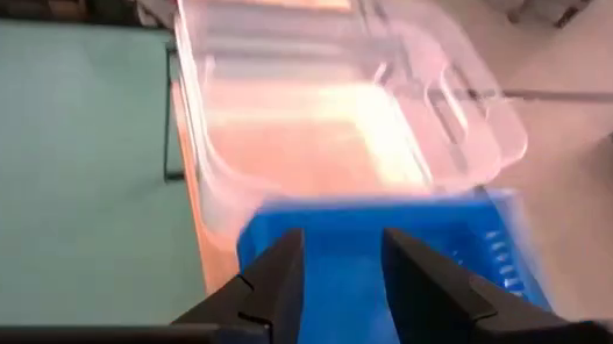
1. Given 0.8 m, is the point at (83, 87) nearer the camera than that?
yes
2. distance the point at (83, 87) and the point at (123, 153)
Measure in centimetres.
10.1 cm
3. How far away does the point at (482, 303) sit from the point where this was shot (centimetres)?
6.0 cm
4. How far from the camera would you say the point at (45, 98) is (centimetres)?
41.9 cm
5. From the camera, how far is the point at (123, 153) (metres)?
0.412 m
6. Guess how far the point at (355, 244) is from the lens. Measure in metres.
0.232 m
